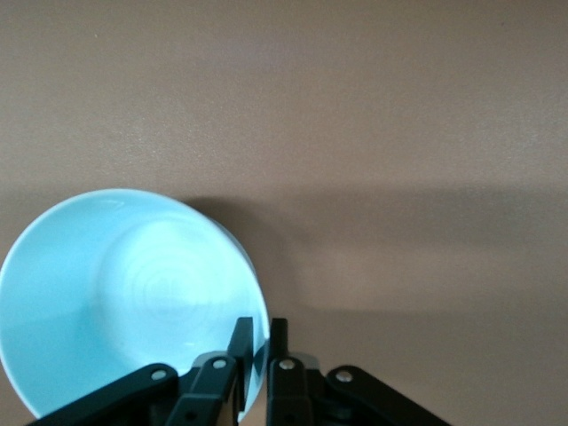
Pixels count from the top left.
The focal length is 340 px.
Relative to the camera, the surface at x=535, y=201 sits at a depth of 16.8 cm.
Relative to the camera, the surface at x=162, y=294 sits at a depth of 18.2 cm.
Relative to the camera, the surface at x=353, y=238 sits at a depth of 17.6 cm.
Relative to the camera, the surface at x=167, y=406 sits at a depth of 10.5 cm.
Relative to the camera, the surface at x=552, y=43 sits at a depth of 16.0 cm.
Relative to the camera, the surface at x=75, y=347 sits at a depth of 16.9 cm.
